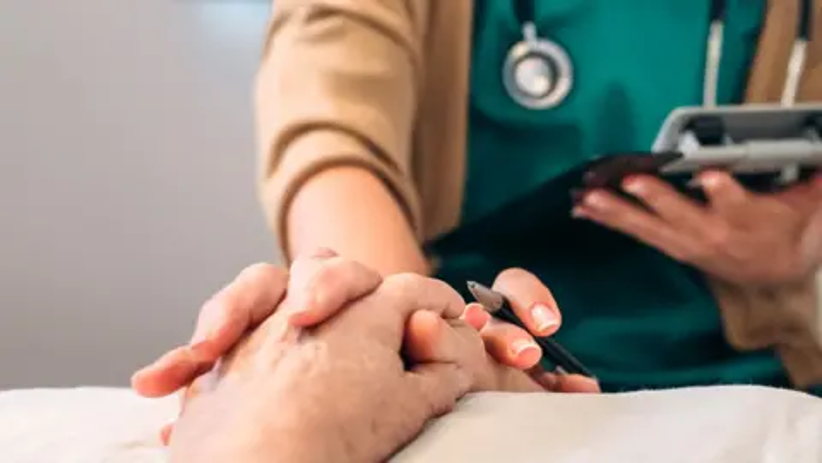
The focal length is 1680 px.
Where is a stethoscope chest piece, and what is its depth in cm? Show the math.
Location: (538, 72)
Edges: (524, 24), (548, 108)
Apparent span = √((548 − 524)² + (108 − 24)²) = 87 px
True span ≈ 5.8 cm
Distance from the camera = focal length × true span / apparent span = 1680 × 5.8 / 87 = 112.0 cm
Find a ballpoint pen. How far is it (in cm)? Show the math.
Location: (543, 342)
Edges: (468, 282), (595, 378)
Apparent span = √((595 − 468)² + (378 − 282)²) = 159 px
True span ≈ 8.5 cm
Distance from the camera = focal length × true span / apparent span = 1680 × 8.5 / 159 = 89.8 cm
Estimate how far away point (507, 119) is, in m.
1.13
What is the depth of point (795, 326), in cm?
111.0
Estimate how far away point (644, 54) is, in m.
1.12
